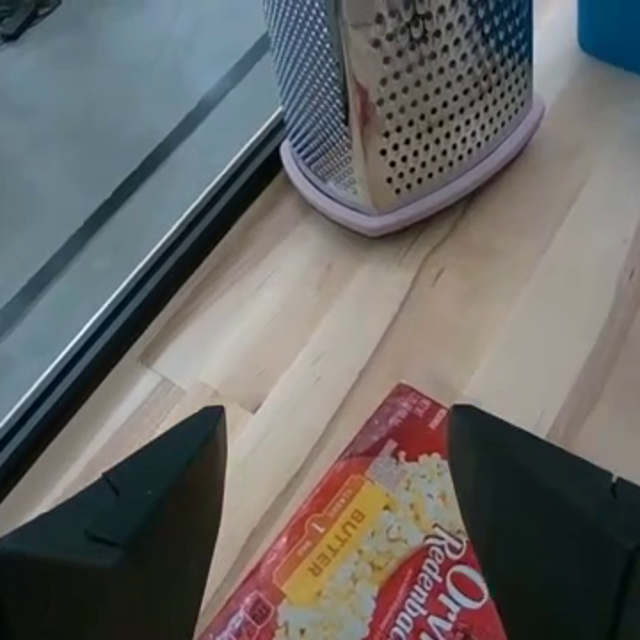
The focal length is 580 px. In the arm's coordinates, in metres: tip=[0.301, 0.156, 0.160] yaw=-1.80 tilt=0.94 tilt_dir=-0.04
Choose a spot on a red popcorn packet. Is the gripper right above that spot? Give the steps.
Red popcorn packet: pixel (365, 543)
Going straight down, the gripper lands at: (407, 569)
Error right in the image ≈ -0.017 m
Error up in the image ≈ 0.012 m
Image right, in the arm's axes = (cos(yaw), sin(yaw)) = (cos(-1.80), sin(-1.80)) = (-0.227, -0.974)
Image up, in the arm's axes = (-sin(yaw), cos(yaw)) = (0.974, -0.227)
Move = error right * image right + error up * image up = -0.017 * (-0.227, -0.974) + 0.012 * (0.974, -0.227) = (0.016, 0.014) m
Goal = tip + move = (0.301, 0.156) + (0.016, 0.014) = (0.317, 0.170) m
Distance to move = sqrt(0.016^2 + 0.014^2) = 0.021 m
Lined up (within 0.02 m)? 0.021 >= 0.02, so no
